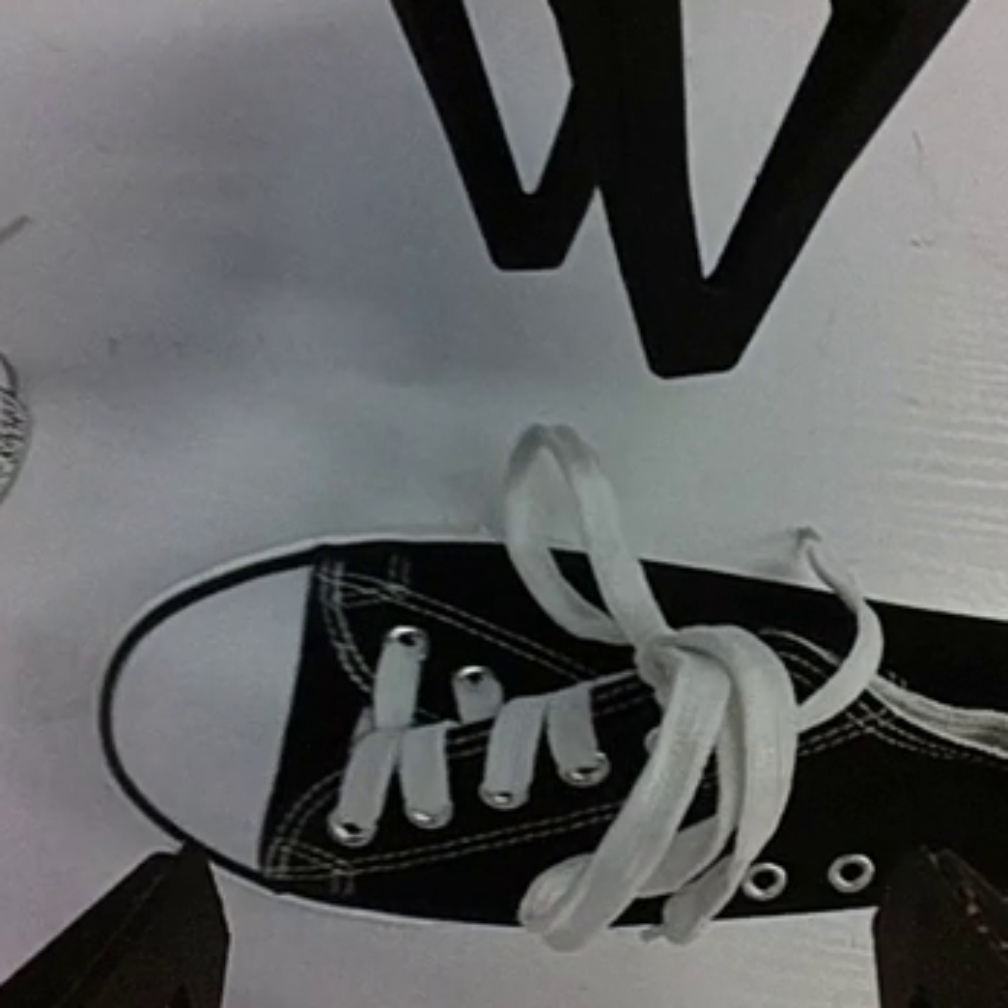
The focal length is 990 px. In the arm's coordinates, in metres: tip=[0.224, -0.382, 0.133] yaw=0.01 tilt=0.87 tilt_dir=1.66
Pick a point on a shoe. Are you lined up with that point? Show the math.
Shoe: pixel (566, 748)
Spot straight below the gripper: (607, 874)
Offset right in the image ≈ -0.008 m
Offset up in the image ≈ 0.023 m
Image right, in the arm's axes = (cos(yaw), sin(yaw)) = (cos(0.01), sin(0.01)) = (1.000, 0.010)
Image up, in the arm's axes = (-sin(yaw), cos(yaw)) = (-0.010, 1.000)
Move = offset right · image right + offset up · image up = -0.008 · (1.000, 0.010) + 0.023 · (-0.010, 1.000) = (-0.008, 0.023) m
Goal = tip + move = (0.224, -0.382) + (-0.008, 0.023) = (0.216, -0.359) m
Length of the move = √((-0.008)² + 0.023²) = 0.024 m
Lined up (within 0.02 m)? 0.024 ≥ 0.02, so no
